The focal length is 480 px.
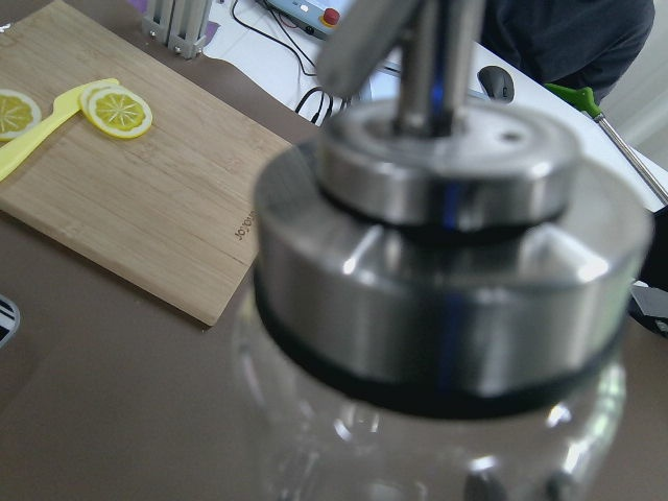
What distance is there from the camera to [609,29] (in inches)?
45.96

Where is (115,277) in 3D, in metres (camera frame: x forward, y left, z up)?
(0.418, 0.190, -0.024)

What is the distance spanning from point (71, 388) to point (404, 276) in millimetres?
272

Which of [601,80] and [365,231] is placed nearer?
[365,231]

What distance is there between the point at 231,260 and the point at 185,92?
8.30 inches

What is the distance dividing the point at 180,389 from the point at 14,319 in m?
0.132

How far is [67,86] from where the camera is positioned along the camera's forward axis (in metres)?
0.473

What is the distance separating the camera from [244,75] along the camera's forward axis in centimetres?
59.8

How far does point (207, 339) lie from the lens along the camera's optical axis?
0.424 metres

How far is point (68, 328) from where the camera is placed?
1.252ft

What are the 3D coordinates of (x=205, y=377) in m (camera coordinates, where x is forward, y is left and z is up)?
(0.407, 0.110, -0.108)

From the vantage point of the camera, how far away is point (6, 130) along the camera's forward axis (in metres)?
0.419

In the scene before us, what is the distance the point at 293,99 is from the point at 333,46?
1.918 ft

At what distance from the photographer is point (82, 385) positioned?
366 millimetres

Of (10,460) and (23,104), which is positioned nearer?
(10,460)

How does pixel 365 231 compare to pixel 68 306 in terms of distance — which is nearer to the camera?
pixel 365 231

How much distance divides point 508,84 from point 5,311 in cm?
101.6

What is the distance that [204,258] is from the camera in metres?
0.443

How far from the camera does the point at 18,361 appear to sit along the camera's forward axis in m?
0.356

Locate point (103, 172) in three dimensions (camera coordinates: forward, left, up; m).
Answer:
(0.443, 0.213, 0.070)

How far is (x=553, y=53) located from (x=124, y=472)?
1.299 m

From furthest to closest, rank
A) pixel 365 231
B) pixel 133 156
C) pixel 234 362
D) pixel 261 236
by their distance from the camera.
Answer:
1. pixel 133 156
2. pixel 234 362
3. pixel 261 236
4. pixel 365 231

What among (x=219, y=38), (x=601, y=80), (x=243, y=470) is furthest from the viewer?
(x=601, y=80)
